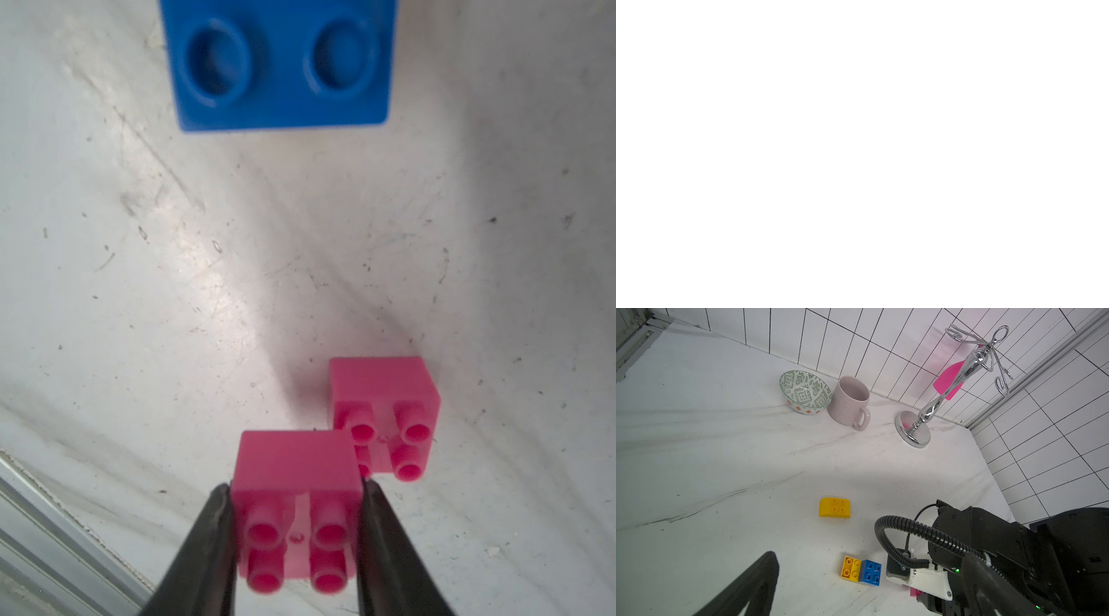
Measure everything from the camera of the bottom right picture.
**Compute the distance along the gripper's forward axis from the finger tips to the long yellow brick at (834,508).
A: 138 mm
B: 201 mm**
B

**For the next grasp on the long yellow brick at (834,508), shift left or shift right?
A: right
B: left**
B

